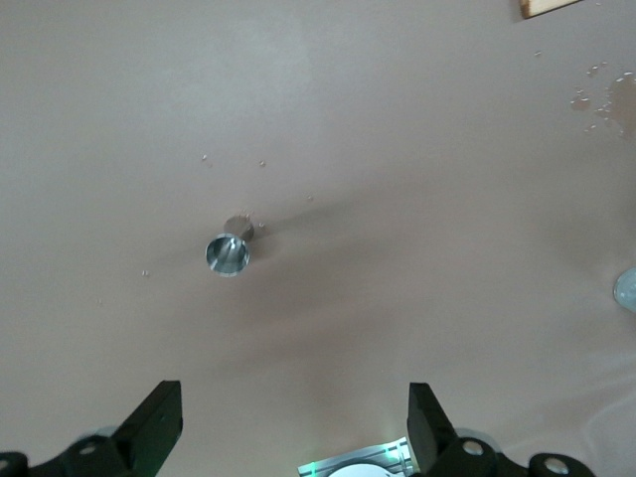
Distance (pixel (300, 293), pixel (416, 100)) (inches)	12.4
direct distance pixel (234, 220)–pixel (210, 160) (inches)	3.3
range to pixel (234, 220) (inches)	20.8
pixel (210, 160) z-depth (inches)	20.0
camera range to pixel (555, 157) (inches)	21.7
